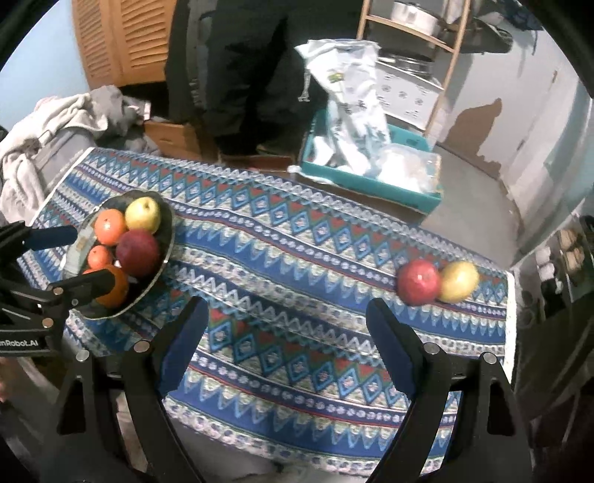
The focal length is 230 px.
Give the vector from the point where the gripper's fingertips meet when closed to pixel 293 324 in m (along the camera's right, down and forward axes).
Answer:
(0.007, 0.076, 0.165)

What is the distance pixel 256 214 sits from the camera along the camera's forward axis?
35.8 centimetres

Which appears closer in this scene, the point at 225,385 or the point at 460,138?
the point at 225,385

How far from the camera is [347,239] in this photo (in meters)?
0.362

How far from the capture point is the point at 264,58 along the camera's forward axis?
42.8 cm

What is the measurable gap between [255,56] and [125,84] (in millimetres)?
687

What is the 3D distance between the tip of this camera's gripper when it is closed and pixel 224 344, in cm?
17.8

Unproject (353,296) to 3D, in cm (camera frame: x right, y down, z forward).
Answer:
(9.9, 8.3, 32.3)

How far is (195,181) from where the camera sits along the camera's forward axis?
1.330 ft

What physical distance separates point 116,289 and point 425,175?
641 mm

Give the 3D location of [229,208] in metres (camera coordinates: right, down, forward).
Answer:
(-0.094, -0.052, 0.359)

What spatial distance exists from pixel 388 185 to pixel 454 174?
3.593 feet

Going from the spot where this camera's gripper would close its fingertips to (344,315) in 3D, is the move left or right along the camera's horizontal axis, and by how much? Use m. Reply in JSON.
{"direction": "right", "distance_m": 0.081}

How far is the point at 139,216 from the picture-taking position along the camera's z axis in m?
0.302

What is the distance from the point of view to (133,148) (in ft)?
2.508

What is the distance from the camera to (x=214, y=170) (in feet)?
1.353

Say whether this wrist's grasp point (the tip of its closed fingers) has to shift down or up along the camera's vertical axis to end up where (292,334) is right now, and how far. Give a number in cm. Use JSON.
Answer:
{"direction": "down", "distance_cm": 8.8}

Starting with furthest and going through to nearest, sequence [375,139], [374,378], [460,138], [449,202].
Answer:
[460,138]
[449,202]
[375,139]
[374,378]

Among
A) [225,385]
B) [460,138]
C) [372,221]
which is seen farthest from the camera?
[460,138]

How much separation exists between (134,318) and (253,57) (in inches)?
22.83

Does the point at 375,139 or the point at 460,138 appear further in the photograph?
the point at 460,138

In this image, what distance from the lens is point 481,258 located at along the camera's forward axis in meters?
0.337

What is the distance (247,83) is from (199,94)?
153mm

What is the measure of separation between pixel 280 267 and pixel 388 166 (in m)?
0.370

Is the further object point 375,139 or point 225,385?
point 375,139

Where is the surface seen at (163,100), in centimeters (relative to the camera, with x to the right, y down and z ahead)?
(-60.2, -68.1, 84.1)

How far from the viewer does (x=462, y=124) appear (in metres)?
1.051
